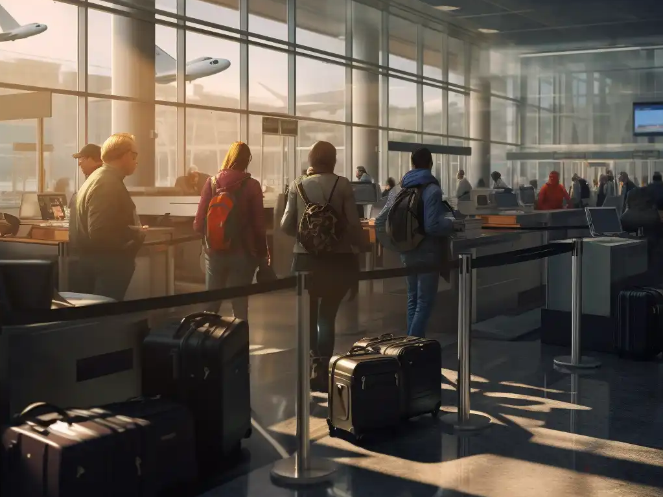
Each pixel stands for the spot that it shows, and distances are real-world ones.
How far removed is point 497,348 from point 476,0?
1696 centimetres

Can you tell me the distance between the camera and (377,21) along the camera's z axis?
24.6 m

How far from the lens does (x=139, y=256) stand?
753 cm

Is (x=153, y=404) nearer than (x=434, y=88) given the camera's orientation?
Yes

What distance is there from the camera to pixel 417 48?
26.7 meters

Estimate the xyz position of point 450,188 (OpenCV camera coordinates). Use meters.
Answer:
(4.02, -2.02, 29.61)

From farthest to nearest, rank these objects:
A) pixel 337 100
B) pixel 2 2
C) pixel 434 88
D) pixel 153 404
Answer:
pixel 434 88 → pixel 337 100 → pixel 2 2 → pixel 153 404

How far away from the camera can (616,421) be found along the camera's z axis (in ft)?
16.1

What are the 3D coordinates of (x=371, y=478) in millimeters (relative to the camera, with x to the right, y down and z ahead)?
(179, 1024, 3889)

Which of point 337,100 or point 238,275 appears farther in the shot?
point 337,100

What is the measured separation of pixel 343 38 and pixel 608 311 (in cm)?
1750

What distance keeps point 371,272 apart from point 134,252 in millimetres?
1612

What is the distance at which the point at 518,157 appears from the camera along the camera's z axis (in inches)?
1279

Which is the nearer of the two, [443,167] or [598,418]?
[598,418]

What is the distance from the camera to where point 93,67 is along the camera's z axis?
1603 cm

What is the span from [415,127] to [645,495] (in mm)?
23304

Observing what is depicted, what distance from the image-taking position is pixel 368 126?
24088 millimetres

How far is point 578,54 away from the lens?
31.5 metres

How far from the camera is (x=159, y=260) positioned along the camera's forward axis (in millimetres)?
7817

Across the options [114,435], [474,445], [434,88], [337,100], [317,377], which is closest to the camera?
[114,435]

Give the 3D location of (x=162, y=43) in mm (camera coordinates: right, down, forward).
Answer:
(-3414, -4146, 17535)

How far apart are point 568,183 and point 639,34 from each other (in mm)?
6802

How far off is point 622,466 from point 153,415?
2.16m
